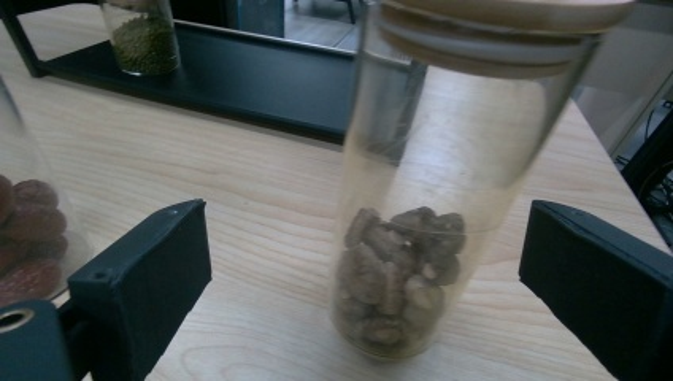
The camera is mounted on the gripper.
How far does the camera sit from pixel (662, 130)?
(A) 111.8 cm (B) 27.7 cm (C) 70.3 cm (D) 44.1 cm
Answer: A
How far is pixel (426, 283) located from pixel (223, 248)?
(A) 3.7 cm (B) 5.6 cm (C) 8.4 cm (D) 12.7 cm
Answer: D
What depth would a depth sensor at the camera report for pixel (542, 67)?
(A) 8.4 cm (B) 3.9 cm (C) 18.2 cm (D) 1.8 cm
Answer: A
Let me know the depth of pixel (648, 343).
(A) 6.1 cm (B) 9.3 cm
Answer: A
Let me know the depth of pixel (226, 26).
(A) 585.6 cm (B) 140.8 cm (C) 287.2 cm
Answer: B
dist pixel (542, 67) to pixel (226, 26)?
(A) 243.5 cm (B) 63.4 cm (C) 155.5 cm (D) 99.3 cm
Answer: C
